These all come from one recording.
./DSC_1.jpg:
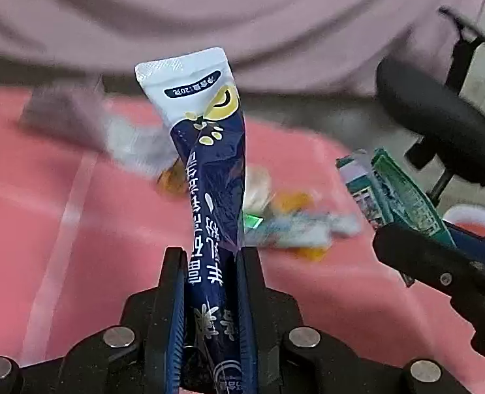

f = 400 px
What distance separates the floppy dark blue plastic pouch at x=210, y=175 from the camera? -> around 13.3 centimetres
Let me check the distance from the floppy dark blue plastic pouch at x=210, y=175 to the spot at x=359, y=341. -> around 13.7 centimetres
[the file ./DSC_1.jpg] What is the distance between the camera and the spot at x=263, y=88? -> around 113.8 centimetres
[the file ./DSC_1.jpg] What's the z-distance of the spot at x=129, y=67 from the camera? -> around 98.2 centimetres
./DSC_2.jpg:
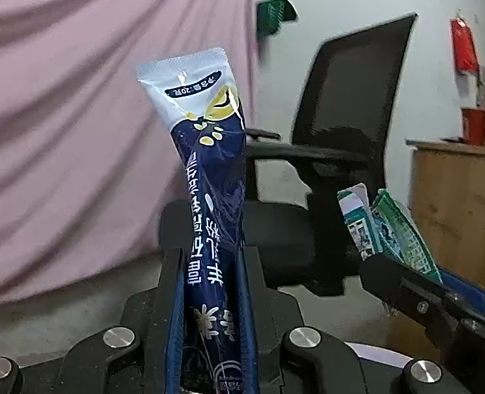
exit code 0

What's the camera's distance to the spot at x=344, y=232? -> around 66.9 centimetres
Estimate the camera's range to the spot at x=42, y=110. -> around 91.9 centimetres
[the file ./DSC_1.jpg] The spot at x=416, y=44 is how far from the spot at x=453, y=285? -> around 119.2 centimetres
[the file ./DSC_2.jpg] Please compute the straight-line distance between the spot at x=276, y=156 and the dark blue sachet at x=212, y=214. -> around 46.6 centimetres
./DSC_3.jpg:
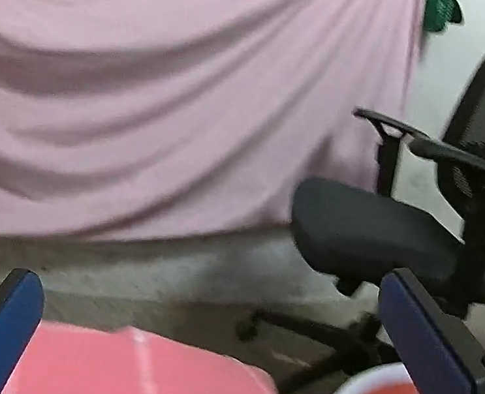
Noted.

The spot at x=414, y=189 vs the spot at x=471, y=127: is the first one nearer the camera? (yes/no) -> no
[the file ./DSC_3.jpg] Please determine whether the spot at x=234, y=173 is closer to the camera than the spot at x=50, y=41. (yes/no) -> no
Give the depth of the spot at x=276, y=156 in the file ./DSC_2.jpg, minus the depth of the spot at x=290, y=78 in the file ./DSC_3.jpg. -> -44.3 centimetres
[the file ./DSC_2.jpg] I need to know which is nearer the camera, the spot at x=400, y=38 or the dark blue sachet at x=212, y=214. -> the dark blue sachet at x=212, y=214
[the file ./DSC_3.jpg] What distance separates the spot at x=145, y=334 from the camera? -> around 34.0 centimetres
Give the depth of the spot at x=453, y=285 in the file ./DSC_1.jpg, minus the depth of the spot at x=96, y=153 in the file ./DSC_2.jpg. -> -88.5 centimetres
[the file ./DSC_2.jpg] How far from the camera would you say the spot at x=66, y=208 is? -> around 99.3 centimetres
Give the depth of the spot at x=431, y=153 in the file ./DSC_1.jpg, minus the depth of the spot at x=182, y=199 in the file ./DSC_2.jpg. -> -17.6 centimetres
